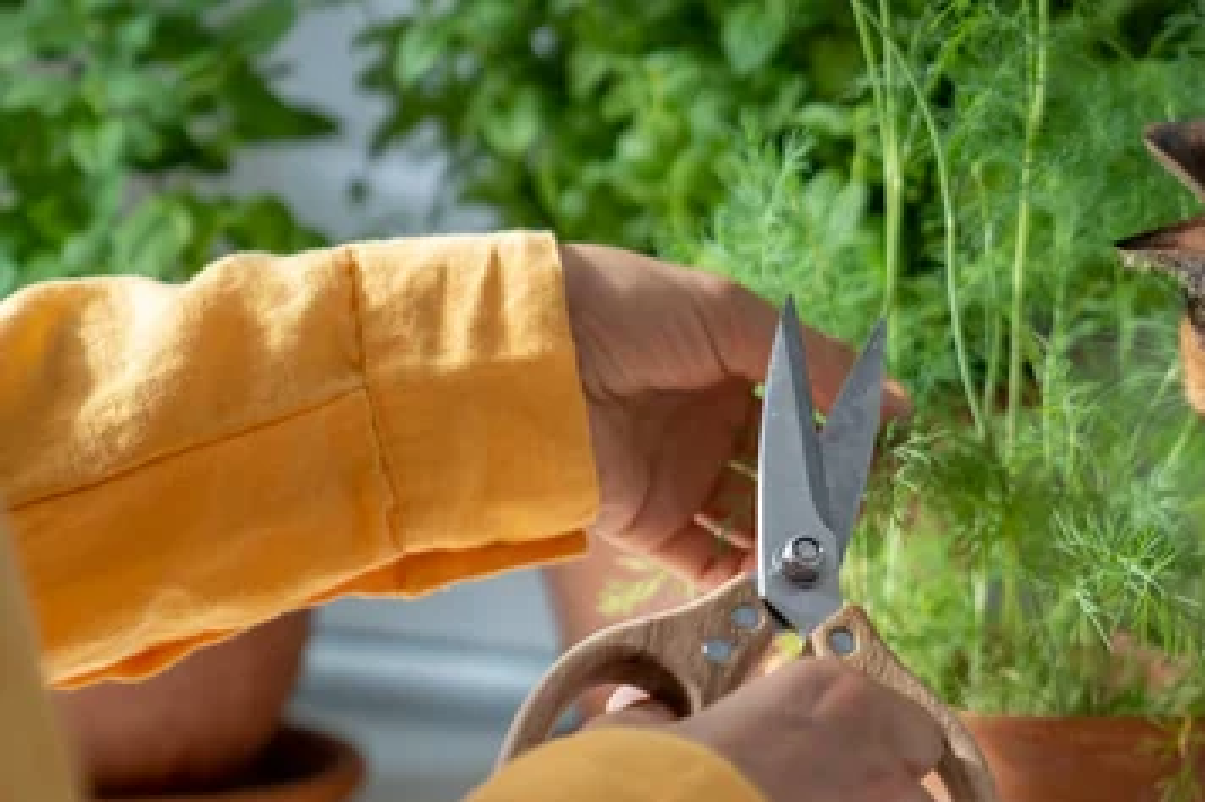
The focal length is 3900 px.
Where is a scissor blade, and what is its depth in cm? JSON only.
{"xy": [793, 492], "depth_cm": 108.6}
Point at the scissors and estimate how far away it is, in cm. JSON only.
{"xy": [827, 634], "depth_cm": 110.5}
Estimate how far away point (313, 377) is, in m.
1.118
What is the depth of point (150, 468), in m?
1.113
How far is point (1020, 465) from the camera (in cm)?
124.2
